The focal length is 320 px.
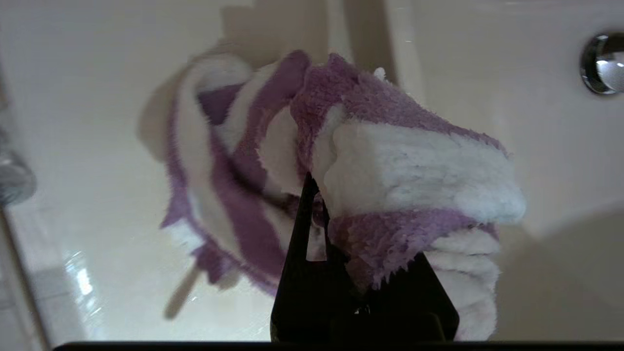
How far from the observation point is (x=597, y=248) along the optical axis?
34.0 centimetres

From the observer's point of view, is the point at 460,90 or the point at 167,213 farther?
the point at 460,90

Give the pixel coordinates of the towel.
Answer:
(389, 160)

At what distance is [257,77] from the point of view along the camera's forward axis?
0.703ft

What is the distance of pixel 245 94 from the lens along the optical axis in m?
0.209

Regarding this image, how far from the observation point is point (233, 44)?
0.716 ft

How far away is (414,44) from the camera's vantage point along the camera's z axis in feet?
0.888

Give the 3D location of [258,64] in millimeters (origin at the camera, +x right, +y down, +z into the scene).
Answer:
(-39, -81, 222)

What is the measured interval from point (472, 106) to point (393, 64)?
0.104 metres

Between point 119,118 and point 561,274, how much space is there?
43.8 cm

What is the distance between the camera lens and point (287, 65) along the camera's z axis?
0.214 metres

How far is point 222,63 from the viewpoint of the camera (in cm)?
21.2

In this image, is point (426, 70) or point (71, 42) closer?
point (71, 42)

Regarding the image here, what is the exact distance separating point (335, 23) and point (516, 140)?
21.8 cm

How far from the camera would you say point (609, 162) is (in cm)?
33.5

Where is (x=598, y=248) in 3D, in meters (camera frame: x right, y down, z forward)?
(0.311, 0.076, 0.341)

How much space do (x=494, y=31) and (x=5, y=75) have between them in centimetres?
38.6

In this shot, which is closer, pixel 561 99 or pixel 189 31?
pixel 189 31
